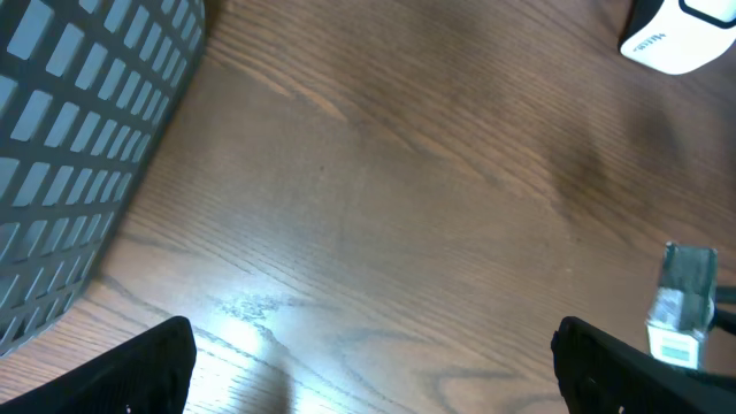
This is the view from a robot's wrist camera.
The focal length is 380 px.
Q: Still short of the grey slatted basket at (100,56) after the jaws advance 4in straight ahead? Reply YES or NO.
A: YES
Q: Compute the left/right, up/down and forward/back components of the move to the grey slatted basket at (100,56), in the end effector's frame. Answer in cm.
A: Left by 15.4cm, up by 5.7cm, forward by 15.6cm
